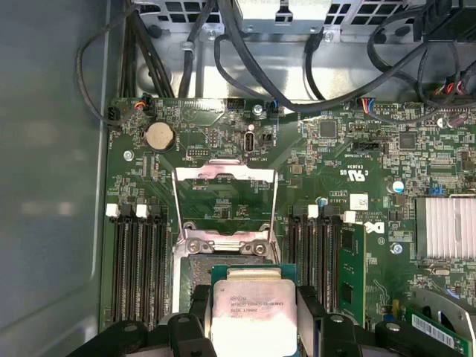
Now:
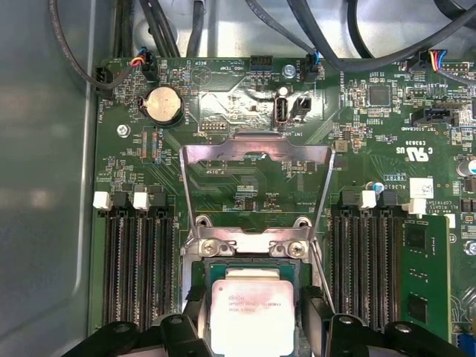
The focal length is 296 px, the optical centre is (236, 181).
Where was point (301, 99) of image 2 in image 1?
[264, 134]
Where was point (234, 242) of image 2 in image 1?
[213, 242]
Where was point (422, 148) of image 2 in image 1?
[360, 171]
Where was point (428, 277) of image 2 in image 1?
[353, 270]
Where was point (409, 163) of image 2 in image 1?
[350, 182]
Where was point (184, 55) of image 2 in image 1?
[176, 93]
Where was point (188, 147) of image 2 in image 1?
[177, 169]
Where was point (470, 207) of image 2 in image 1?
[395, 216]
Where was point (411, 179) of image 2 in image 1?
[351, 195]
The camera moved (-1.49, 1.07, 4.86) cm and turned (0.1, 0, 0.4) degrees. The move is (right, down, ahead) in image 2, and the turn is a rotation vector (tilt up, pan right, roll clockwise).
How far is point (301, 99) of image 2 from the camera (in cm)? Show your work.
Match in image 1: (264, 134)
Lens distortion: small
With the camera's turn undone = (264, 134) rotated by (-0.1, 0, -0.4) degrees = (264, 134)
Shift in x = 264 − 301 = -37 px
Pixels from centre = 264 − 236 = 28 px
Depth = (focal length × move right − pixels from centre × move ahead) / shift = (296 × (-1.49) − 28 × 4.86) / (-37) = (-441.04 − 136.08) / (-37) = -577.12 / (-37) = 15.6 cm
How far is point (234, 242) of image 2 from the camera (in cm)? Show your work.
Match in image 1: (213, 242)
Lens distortion: small
With the camera's turn undone = (213, 242) rotated by (-0.1, 0, -0.4) degrees = (213, 243)
Shift in x = 213 − 234 = -21 px
Pixels from centre = 213 − 236 = -23 px
Depth = (focal length × move right − pixels from centre × move ahead) / shift = (296 × (-1.49) − (-23) × 4.86) / (-21) = (-441.04 − (-111.78)) / (-21) = -329.26 / (-21) = 15.7 cm
